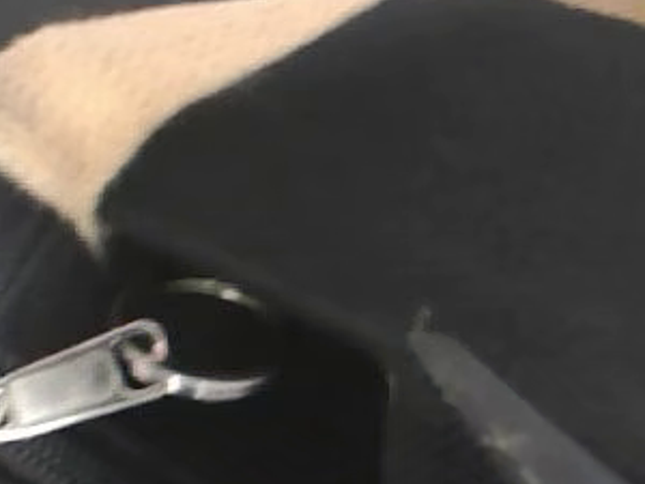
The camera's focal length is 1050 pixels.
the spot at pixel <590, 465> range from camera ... 93 mm
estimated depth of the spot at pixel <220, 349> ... 142 mm
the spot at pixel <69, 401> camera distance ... 132 mm
